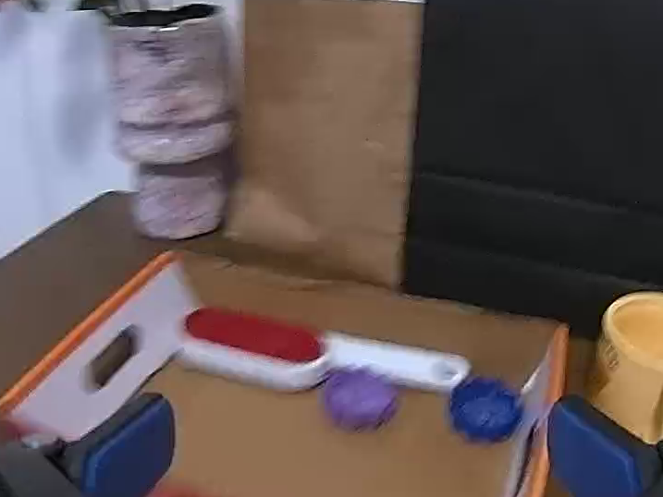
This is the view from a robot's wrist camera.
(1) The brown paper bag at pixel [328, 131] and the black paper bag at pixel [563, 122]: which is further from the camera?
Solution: the brown paper bag
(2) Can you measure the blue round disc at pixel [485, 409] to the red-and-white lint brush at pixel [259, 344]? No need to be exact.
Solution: 18 cm
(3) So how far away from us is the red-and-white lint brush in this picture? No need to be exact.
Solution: 53 cm
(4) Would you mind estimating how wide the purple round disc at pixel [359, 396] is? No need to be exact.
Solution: 5 cm
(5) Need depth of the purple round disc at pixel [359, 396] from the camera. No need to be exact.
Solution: 49 cm
